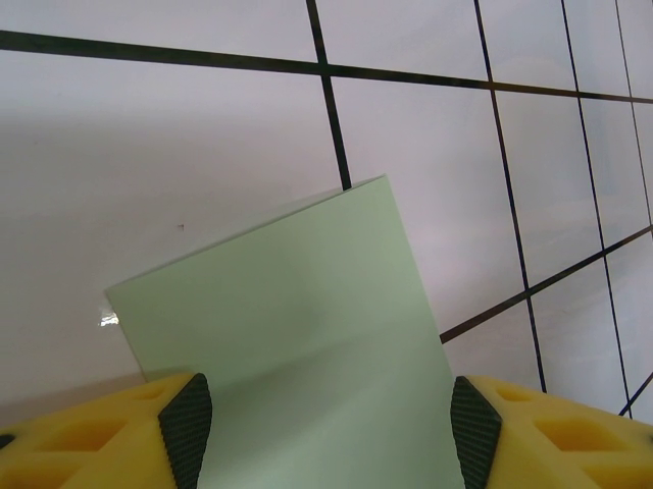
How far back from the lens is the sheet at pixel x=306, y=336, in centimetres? The camera is 11.8 centimeters from the sheet at pixel x=306, y=336.
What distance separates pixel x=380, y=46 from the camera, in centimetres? It's 14.5 centimeters away.
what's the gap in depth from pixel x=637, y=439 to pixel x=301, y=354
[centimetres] 5.4 centimeters more distance.
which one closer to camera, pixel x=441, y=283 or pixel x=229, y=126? It's pixel x=229, y=126.
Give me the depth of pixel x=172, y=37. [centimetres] The depth is 10.1 centimeters.
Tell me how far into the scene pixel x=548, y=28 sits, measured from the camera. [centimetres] Maybe 23.0 centimeters.
